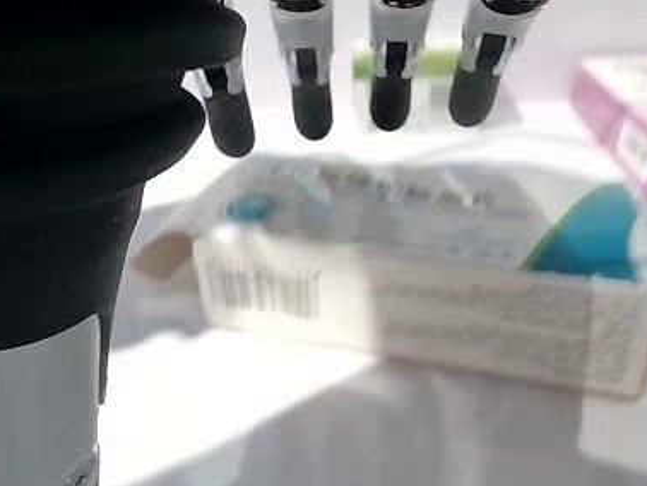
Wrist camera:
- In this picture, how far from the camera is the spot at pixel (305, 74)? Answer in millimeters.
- ~108 millimeters
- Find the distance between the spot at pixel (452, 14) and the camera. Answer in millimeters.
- ~274 millimeters
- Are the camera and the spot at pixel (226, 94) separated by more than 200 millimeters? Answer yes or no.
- No
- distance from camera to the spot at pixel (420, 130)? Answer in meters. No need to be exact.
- ~0.28 meters
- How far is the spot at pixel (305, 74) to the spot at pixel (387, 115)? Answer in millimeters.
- ~20 millimeters
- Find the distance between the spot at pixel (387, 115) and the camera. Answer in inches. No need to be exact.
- ~4 inches
